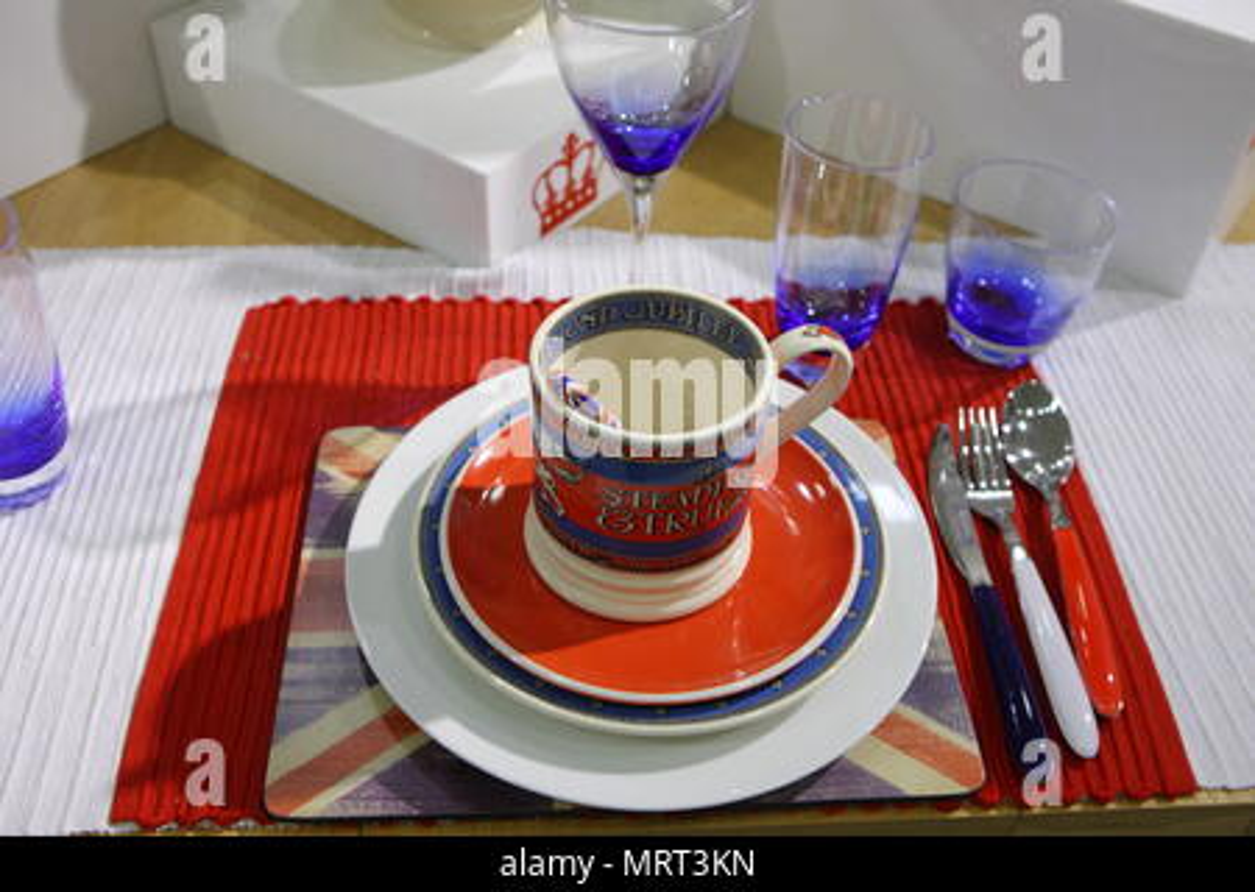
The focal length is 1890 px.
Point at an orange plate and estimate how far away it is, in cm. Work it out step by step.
Location: (656, 648)
Opposite edges: (455, 575), (846, 589)
Apparent size = √((846 − 455)² + (589 − 575)²) = 391 px
Actual size ≈ 17.1 cm
Depth = focal length × actual size / apparent size = 1890 × 17.1 / 391 = 82.7 cm
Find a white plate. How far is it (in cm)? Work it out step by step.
Location: (614, 754)
Opposite edges: (352, 620), (910, 681)
Apparent size = √((910 − 352)² + (681 − 620)²) = 561 px
Actual size ≈ 23.9 cm
Depth = focal length × actual size / apparent size = 1890 × 23.9 / 561 = 80.5 cm
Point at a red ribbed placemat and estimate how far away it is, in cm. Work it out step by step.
Location: (414, 383)
Opposite edges: (188, 533), (1108, 550)
Apparent size = √((1108 − 188)² + (550 − 533)²) = 920 px
Actual size ≈ 46.1 cm
Depth = focal length × actual size / apparent size = 1890 × 46.1 / 920 = 94.7 cm
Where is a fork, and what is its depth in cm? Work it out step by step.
Location: (1027, 578)
Opposite edges: (966, 411), (1089, 756)
Apparent size = √((1089 − 966)² + (756 − 411)²) = 366 px
Actual size ≈ 17.2 cm
Depth = focal length × actual size / apparent size = 1890 × 17.2 / 366 = 88.8 cm
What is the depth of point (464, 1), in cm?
113.9
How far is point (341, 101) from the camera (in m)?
1.119
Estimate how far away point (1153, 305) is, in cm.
112.0
